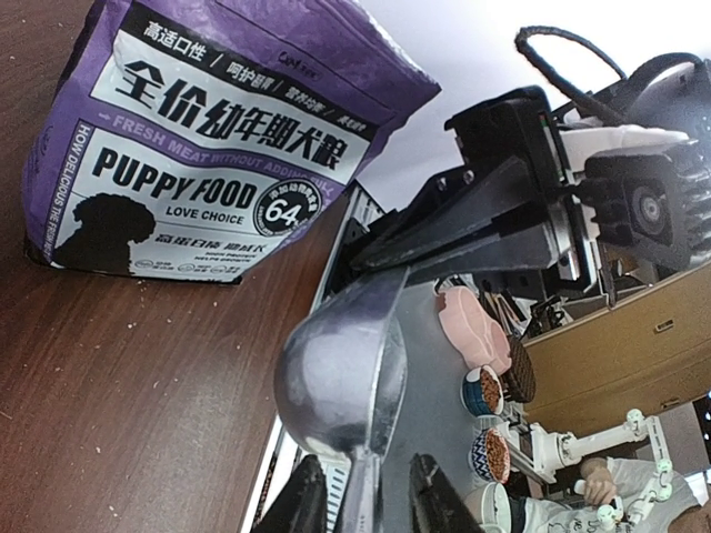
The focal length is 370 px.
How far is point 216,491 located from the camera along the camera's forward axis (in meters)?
0.300

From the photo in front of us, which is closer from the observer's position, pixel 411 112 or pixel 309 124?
pixel 309 124

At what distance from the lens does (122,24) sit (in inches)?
5.16

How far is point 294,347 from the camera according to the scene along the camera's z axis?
10.7 centimetres

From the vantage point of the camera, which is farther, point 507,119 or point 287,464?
point 287,464

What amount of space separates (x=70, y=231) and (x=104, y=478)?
0.201 m

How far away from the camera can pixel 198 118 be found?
18.8cm

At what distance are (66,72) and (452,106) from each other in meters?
0.632

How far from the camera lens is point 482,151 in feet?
0.550

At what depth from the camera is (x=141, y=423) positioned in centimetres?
27.8

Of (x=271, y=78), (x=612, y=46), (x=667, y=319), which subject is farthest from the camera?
(x=667, y=319)

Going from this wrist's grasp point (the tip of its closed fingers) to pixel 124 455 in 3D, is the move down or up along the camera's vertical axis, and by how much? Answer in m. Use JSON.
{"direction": "down", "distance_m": 0.100}

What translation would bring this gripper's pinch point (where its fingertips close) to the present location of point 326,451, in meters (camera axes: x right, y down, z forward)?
(-0.012, -0.006, 0.001)

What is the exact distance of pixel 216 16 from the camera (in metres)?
0.148

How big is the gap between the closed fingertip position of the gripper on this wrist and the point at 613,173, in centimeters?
11.5

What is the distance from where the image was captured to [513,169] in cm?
13.4

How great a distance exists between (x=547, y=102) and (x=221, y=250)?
27.3 cm

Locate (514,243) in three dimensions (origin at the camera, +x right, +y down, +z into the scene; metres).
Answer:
(0.059, -0.014, 0.139)

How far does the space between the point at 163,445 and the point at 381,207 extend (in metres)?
0.659

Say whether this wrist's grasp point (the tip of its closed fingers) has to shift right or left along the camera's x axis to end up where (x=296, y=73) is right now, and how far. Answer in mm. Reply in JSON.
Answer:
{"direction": "left", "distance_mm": 44}

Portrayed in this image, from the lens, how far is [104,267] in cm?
27.1

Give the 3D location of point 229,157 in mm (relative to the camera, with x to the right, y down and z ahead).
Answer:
(-92, -82, 232)

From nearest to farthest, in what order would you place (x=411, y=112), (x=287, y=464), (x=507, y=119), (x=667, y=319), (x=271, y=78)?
(x=507, y=119)
(x=271, y=78)
(x=411, y=112)
(x=287, y=464)
(x=667, y=319)

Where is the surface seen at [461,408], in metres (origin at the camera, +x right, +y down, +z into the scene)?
(0.199, 0.269, 0.726)

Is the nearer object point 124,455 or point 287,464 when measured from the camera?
point 124,455

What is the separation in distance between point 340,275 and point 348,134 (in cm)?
33.9

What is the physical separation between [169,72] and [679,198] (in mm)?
224
